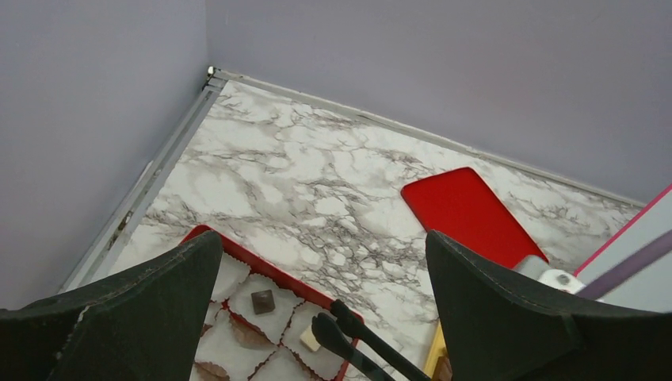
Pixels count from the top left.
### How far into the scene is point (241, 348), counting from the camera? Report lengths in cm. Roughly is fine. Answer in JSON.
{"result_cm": 41}

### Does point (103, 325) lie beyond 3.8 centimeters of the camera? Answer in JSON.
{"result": true}

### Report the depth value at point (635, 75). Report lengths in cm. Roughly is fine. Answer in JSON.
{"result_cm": 64}

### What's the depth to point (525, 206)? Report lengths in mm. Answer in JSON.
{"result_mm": 729}

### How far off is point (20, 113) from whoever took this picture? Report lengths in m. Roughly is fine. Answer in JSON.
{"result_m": 0.32}

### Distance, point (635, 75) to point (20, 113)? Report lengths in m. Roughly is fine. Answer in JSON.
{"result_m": 0.93}

